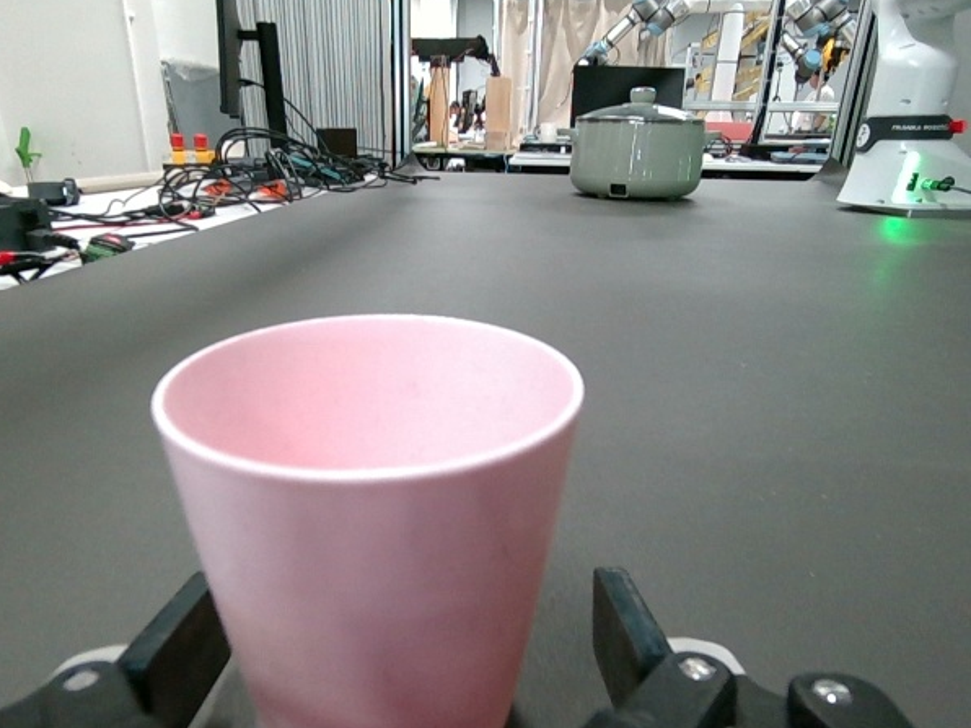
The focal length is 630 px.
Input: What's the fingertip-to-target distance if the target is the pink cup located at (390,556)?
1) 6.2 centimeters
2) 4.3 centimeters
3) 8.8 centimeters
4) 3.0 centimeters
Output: 3
